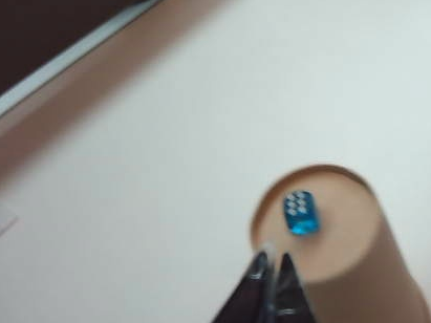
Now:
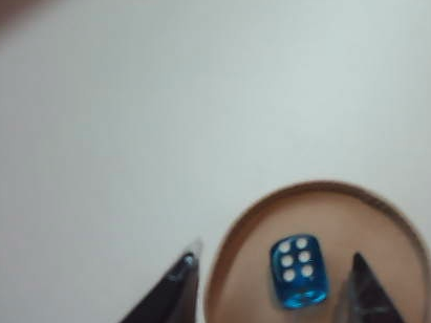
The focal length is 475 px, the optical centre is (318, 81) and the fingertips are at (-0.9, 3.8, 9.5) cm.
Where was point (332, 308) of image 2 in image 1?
[319, 234]
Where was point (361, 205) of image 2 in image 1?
[347, 180]
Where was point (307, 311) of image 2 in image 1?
[307, 236]
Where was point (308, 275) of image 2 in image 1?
[304, 212]
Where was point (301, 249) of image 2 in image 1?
[300, 198]
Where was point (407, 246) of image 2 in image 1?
[368, 201]
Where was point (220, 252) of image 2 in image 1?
[262, 206]
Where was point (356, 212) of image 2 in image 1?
[343, 183]
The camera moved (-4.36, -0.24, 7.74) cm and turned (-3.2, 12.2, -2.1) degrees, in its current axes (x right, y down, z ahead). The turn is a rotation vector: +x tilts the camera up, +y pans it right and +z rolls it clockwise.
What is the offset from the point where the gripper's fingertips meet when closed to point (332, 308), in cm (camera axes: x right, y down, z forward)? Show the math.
In image 1: (319, 234)
Lens distortion: small
With the camera's turn undone = (319, 234) rotated by (3.2, -12.2, 2.1) degrees = (212, 206)
Disparity in x = 212 - 332 = -120 px
Pixels from centre = 212 - 318 = -106 px
Depth = (focal length * move right - pixels from centre * move ahead) / disparity = (475 * (-4.36) - (-106) * 7.74) / (-120) = (-2071 - (-820.44)) / (-120) = -1250.56 / (-120) = 10.4 cm
Right of the camera = (x - centre x) * depth / focal length = (332 - 318) * 10.4 / 475 = 0.3 cm
Down from the camera = (y - centre y) * depth / focal length = (308 - 81) * 10.4 / 475 = 5.0 cm
Offset = (right, down, depth) - fingertips = (0.3, 5.0, 10.4) - (-0.9, 3.8, 9.5) = (1.2, 1.2, 0.9) cm
Would the fingertips close on that exact spot? maybe
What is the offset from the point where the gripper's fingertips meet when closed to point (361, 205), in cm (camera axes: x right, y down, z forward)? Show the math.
In image 1: (347, 180)
Lens distortion: small
With the camera's turn undone = (347, 180) rotated by (3.2, -12.2, 2.1) degrees = (242, 153)
Disparity in x = 242 - 361 = -119 px
Pixels from centre = 242 - 318 = -76 px
Depth = (focal length * move right - pixels from centre * move ahead) / disparity = (475 * (-4.36) - (-76) * 7.74) / (-119) = (-2071 - (-588.24)) / (-119) = -1482.76 / (-119) = 12.5 cm
Right of the camera = (x - centre x) * depth / focal length = (361 - 318) * 12.5 / 475 = 1.1 cm
Down from the camera = (y - centre y) * depth / focal length = (205 - 81) * 12.5 / 475 = 3.3 cm
Offset = (right, down, depth) - fingertips = (1.1, 3.3, 12.5) - (-0.9, 3.8, 9.5) = (2.0, -0.5, 3.0) cm
Would the fingertips close on that exact spot? no
